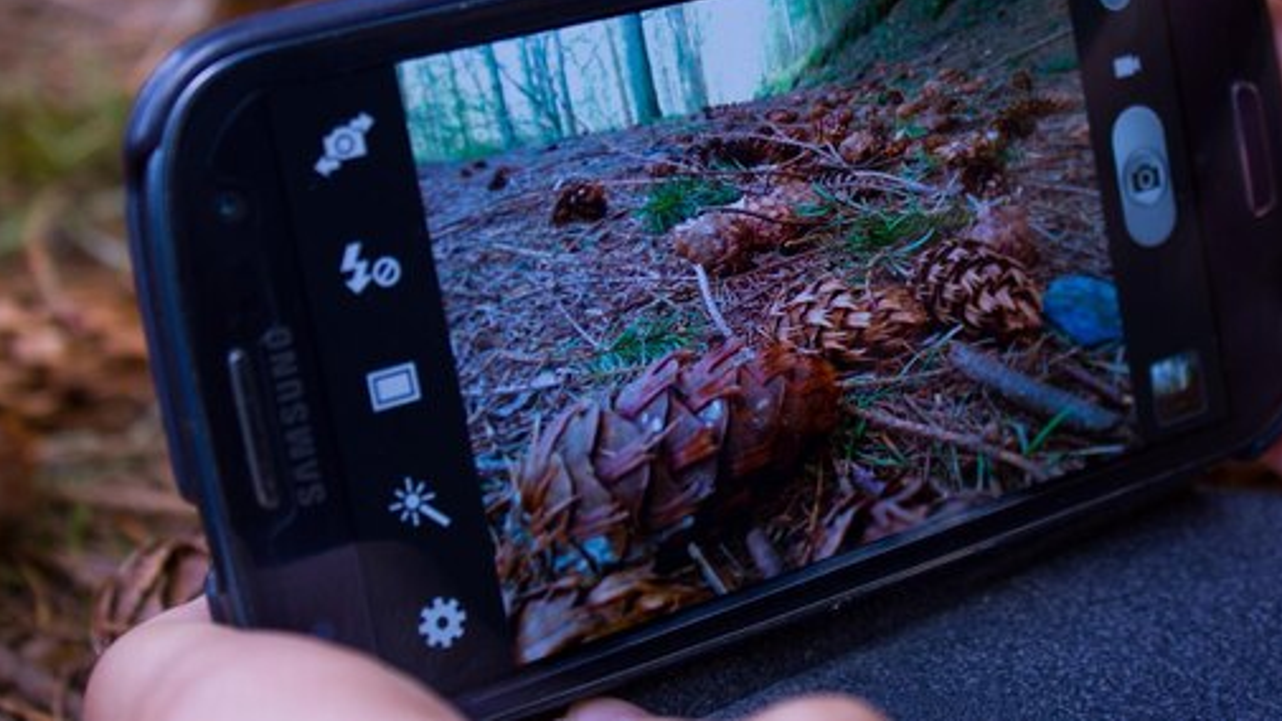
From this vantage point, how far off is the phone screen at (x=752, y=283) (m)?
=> 0.252 m.
